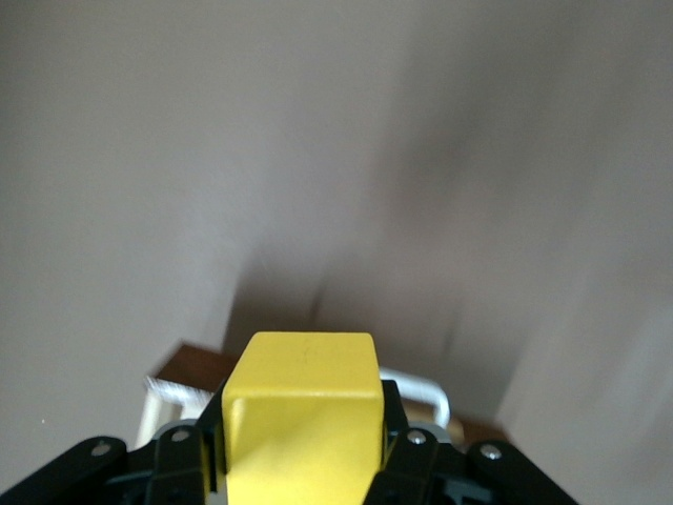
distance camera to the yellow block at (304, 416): 13.2 centimetres
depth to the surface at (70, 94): 43.0 centimetres
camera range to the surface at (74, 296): 48.0 centimetres
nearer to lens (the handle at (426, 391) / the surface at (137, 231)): The handle at (426, 391)
